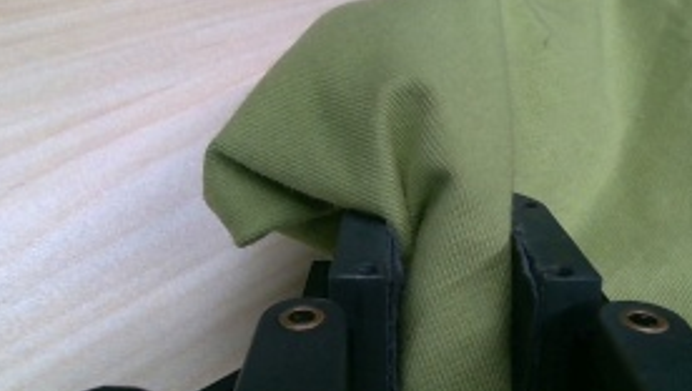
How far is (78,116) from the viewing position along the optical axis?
0.508 ft

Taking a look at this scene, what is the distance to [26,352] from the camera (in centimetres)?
12.5

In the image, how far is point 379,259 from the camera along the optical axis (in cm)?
8.0

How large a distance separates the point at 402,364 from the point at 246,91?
0.12 m

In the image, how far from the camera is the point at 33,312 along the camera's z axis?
129 mm

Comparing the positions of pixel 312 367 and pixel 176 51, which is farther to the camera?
pixel 176 51

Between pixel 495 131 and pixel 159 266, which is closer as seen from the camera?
pixel 495 131

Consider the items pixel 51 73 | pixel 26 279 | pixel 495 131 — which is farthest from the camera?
pixel 51 73

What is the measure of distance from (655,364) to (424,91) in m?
0.05

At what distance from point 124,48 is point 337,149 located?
4.19 inches

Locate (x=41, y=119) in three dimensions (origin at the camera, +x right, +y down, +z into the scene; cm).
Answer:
(-8.0, -2.0, 15.2)

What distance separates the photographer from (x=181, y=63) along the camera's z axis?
0.563 ft

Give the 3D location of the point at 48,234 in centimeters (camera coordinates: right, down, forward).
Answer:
(-7.1, 1.0, 13.8)

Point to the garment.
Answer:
(640, 134)

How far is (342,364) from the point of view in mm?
63

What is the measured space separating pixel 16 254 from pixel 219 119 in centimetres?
6.2

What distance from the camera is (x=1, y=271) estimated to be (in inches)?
5.17

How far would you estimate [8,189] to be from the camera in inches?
5.55
